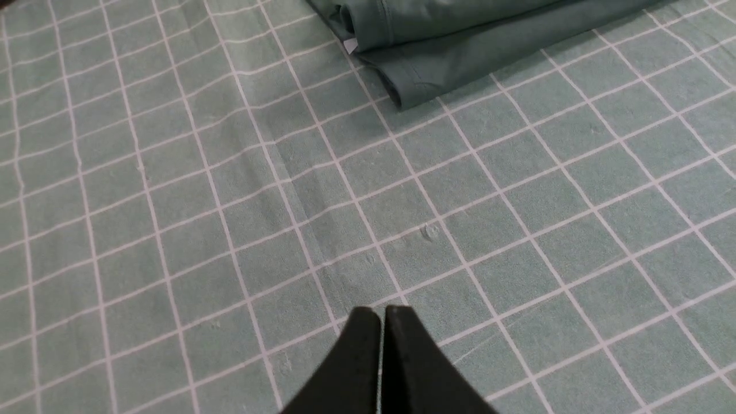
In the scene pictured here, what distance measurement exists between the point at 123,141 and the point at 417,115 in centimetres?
23.9

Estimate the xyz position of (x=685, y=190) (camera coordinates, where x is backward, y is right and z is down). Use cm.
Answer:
(-35.1, 21.1, -1.6)

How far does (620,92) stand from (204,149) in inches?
12.76

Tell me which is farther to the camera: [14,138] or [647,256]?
[14,138]

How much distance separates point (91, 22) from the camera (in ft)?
1.649

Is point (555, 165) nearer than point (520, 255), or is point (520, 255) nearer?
point (520, 255)

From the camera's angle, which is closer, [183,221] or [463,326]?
[463,326]

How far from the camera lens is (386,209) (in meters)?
0.369

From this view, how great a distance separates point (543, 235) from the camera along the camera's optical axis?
0.346 metres

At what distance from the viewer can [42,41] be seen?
498mm

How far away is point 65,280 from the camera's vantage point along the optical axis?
37.0 cm

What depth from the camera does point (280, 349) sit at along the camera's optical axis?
32.9 cm

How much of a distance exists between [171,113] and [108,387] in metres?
0.221

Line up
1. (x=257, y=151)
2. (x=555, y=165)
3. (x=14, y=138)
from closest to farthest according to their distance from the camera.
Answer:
(x=555, y=165)
(x=257, y=151)
(x=14, y=138)

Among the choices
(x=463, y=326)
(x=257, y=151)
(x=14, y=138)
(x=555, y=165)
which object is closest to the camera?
(x=463, y=326)

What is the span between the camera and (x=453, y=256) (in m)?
0.346

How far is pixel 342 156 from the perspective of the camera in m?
0.395

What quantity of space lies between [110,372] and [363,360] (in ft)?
1.000

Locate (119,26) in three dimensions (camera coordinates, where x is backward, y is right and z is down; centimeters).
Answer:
(-49.6, -23.8, -17.8)

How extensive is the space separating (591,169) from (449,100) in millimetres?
118

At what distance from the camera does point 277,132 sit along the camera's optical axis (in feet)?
1.357

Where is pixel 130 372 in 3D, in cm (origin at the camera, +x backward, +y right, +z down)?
(-33.2, -15.3, 10.1)

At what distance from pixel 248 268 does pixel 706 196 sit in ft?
1.021
